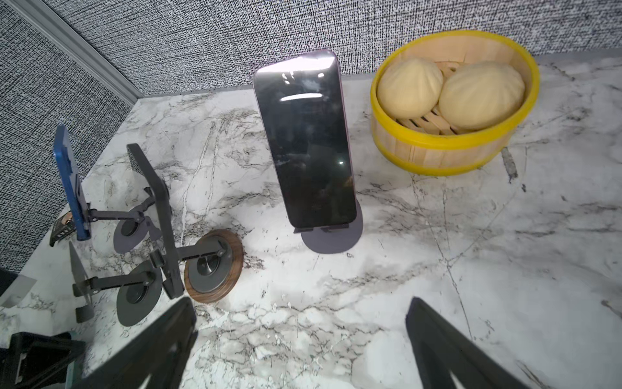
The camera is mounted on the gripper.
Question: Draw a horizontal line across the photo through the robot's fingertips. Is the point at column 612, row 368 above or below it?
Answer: Below

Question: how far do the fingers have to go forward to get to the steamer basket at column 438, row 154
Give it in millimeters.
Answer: 167 mm

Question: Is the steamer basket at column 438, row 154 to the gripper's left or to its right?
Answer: Right

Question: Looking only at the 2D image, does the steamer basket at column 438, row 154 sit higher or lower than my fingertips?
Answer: Higher

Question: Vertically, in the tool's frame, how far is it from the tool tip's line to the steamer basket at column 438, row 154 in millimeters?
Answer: Up: 12 mm

